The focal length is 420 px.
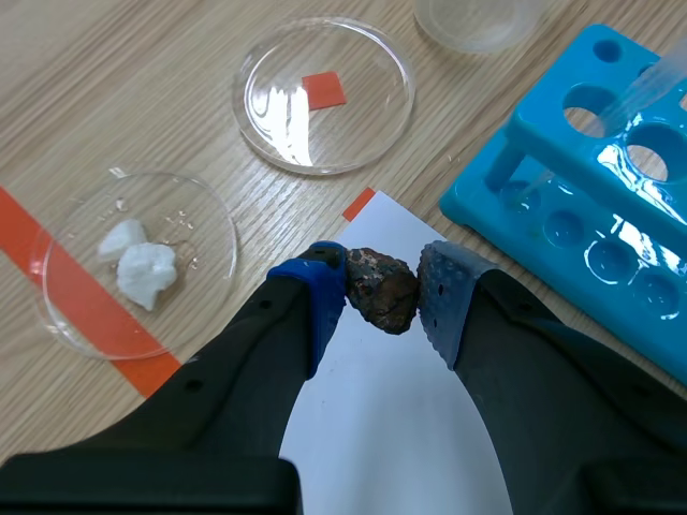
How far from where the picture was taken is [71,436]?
0.173 meters

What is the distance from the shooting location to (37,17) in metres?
0.239

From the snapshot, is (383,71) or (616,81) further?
(383,71)

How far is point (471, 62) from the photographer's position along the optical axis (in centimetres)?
22.1

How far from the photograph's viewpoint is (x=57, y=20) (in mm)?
238

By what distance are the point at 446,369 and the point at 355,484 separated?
58 millimetres

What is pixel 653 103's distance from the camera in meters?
0.123

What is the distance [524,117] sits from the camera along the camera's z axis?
12.4 centimetres

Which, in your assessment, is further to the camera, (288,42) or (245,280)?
(288,42)

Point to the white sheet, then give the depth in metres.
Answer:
(398, 429), 0.169 metres

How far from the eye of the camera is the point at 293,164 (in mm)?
205

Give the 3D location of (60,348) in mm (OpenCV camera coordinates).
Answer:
(-126, 37, 184)

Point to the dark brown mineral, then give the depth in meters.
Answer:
(382, 292), 0.120 meters

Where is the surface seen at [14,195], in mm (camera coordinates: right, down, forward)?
(-165, -34, 206)

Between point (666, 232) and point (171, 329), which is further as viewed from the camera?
point (171, 329)

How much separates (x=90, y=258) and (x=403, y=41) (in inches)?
7.59

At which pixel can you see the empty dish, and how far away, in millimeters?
(267,107), 216 millimeters

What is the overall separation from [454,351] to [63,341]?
169 millimetres

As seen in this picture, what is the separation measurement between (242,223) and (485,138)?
0.125m

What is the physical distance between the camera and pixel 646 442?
62 mm
